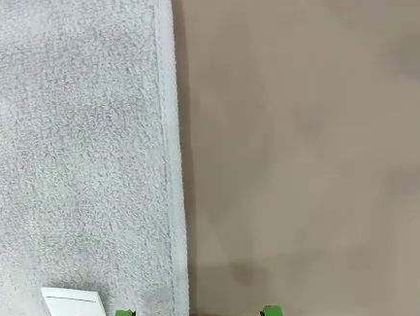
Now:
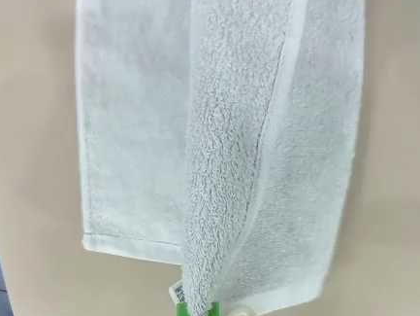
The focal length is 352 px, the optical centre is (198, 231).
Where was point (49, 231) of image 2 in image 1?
out of view
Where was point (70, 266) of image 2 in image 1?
out of view
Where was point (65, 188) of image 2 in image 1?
out of view
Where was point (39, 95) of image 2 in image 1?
out of view
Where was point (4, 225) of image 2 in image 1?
out of view
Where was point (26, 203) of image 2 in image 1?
out of view
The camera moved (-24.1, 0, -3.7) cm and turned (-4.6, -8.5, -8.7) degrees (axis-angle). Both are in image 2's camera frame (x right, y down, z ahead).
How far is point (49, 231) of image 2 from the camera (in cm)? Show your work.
Same point in image 1: out of view, so can't triangulate
Depth: about 28.2 cm
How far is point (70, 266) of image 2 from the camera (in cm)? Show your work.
Same point in image 1: out of view, so can't triangulate
Depth: about 29.2 cm
